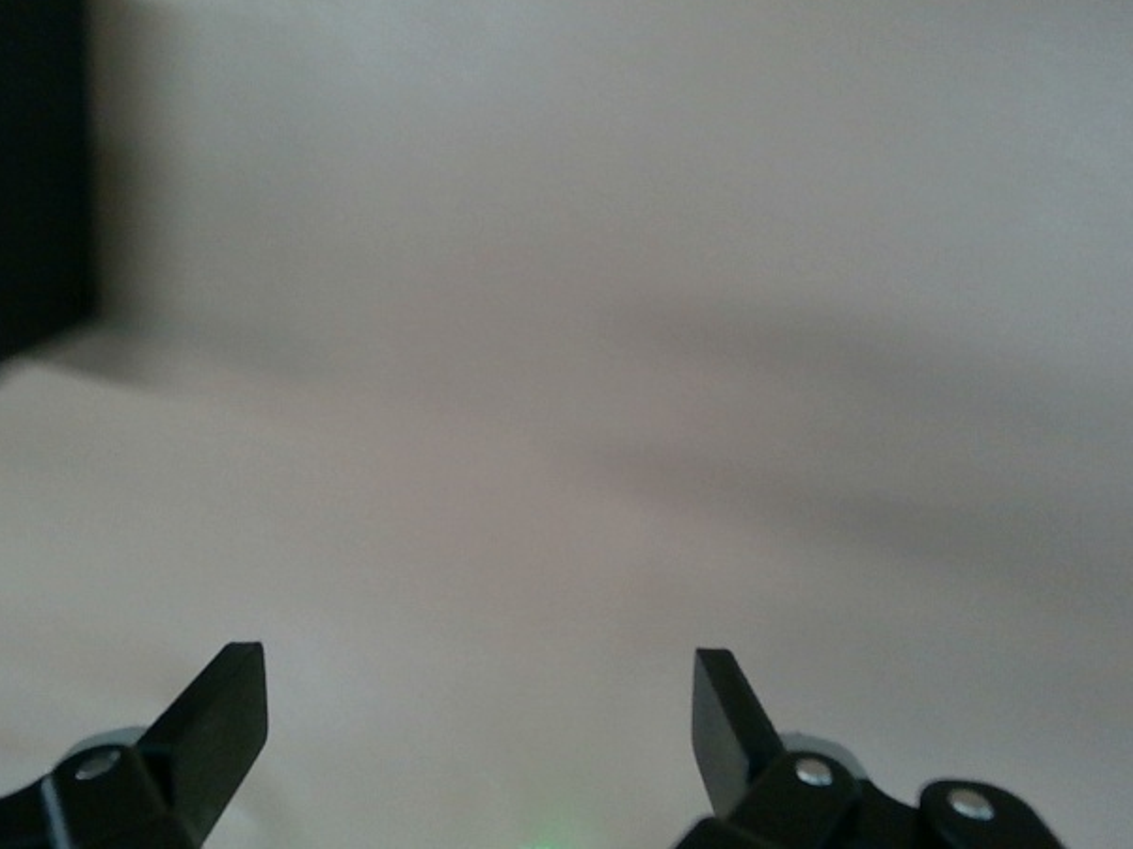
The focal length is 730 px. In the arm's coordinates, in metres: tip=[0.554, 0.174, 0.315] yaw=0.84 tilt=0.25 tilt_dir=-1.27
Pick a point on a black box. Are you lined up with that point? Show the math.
Black box: at (10, 162)
Going straight down, the gripper lands at: (576, 336)
Gap right in the picture ≈ -0.310 m
Gap up in the picture ≈ 0.108 m
Picture right, in the arm's axes = (cos(yaw), sin(yaw)) = (cos(0.84), sin(0.84)) = (0.667, 0.745)
Picture up, in the arm's axes = (-sin(yaw), cos(yaw)) = (-0.745, 0.667)
Move = gap right * picture right + gap up * picture up = -0.310 * (0.667, 0.745) + 0.108 * (-0.745, 0.667) = (-0.287, -0.159) m
Goal = tip + move = (0.554, 0.174) + (-0.287, -0.159) = (0.267, 0.015) m
Length of the move = sqrt((-0.287)^2 + (-0.159)^2) = 0.328 m
Lined up (within 0.02 m)? 0.328 >= 0.02, so no
